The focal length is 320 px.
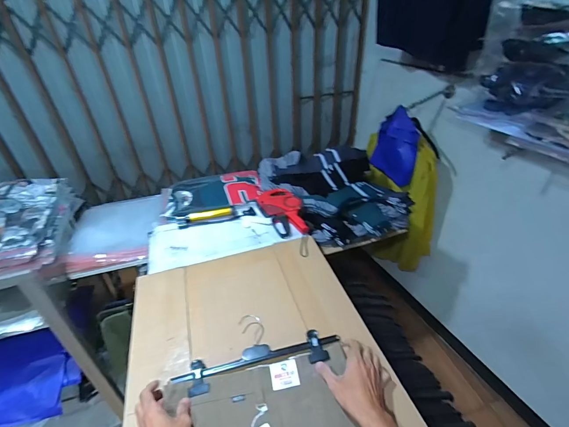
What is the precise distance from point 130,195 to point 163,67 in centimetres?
83.1

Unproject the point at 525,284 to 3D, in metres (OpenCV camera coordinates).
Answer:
(1.137, 0.334, 1.485)

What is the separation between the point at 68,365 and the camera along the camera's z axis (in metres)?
1.046

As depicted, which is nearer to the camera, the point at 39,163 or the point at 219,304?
the point at 219,304

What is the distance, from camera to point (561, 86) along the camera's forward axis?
1.030m

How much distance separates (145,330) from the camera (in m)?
0.713

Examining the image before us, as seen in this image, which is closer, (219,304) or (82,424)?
(219,304)

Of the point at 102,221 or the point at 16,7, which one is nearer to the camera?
the point at 102,221

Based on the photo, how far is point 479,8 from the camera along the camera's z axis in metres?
1.128

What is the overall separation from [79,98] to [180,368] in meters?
1.720

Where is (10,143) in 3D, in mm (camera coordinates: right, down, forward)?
(-1528, -390, 1757)

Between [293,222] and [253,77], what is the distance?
4.260 feet

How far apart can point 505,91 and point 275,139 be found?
1380 millimetres

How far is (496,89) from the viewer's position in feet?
3.653

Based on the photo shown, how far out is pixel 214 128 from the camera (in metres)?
2.020

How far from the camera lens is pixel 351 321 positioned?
2.324 ft

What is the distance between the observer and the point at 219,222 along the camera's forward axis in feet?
3.394

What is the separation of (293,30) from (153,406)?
6.272 ft

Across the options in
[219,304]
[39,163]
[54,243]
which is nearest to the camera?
[219,304]

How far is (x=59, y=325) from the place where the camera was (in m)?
0.930

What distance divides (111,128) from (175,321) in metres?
1.559

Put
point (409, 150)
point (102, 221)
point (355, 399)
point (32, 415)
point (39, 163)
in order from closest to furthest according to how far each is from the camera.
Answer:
point (355, 399)
point (32, 415)
point (102, 221)
point (409, 150)
point (39, 163)

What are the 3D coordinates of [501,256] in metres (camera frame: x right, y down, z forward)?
(1.052, 0.210, 1.531)
